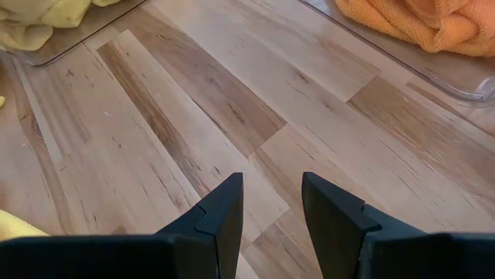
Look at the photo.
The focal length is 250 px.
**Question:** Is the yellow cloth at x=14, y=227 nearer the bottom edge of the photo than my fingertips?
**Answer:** Yes.

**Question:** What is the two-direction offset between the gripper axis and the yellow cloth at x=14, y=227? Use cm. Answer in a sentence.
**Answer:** The alignment correction needed for the yellow cloth at x=14, y=227 in the gripper's frame is 18.0 centimeters left and 6.5 centimeters down.

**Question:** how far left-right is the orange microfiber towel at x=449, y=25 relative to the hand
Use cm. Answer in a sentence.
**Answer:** Lining my fingers up with the orange microfiber towel at x=449, y=25 takes a sideways move of 13.0 centimeters right.

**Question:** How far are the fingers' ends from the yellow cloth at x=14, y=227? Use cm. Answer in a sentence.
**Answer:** The yellow cloth at x=14, y=227 is located 19.8 centimeters from the end effector's fingertips.

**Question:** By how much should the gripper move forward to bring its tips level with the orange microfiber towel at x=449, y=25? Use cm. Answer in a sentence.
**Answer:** To be level with the orange microfiber towel at x=449, y=25, the gripper must still advance 9.9 centimeters.

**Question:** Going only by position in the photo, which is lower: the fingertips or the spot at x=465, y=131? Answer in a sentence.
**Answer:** In the photo, the fingertips appear lower than the spot at x=465, y=131.

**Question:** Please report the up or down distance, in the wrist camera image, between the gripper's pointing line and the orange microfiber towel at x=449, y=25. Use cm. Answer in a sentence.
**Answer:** In the tool frame, the up-or-down offset from the tool line to the orange microfiber towel at x=449, y=25 is 7.0 centimeters up.

